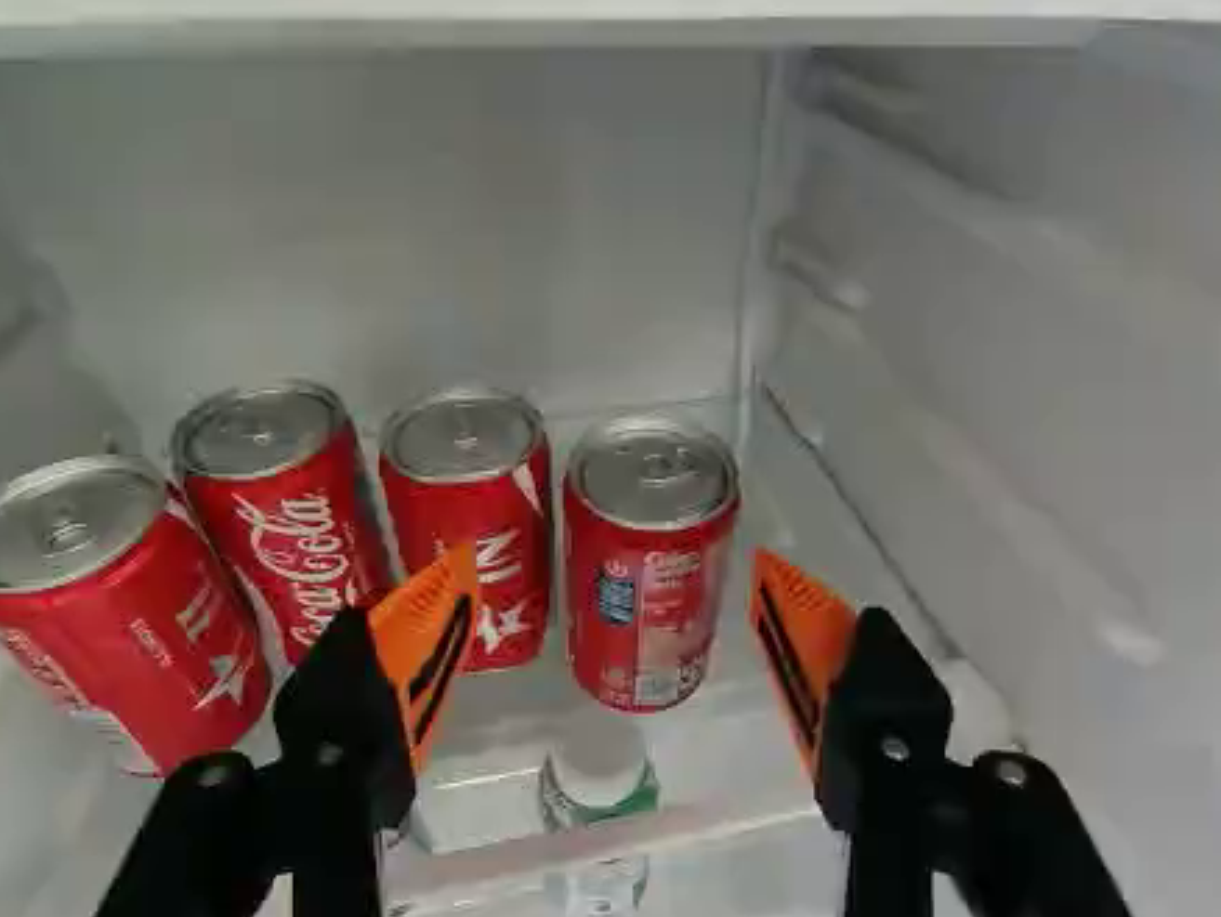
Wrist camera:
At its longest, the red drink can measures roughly eleven centimetres.
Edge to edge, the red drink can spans five centimetres.
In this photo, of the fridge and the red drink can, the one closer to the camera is the red drink can.
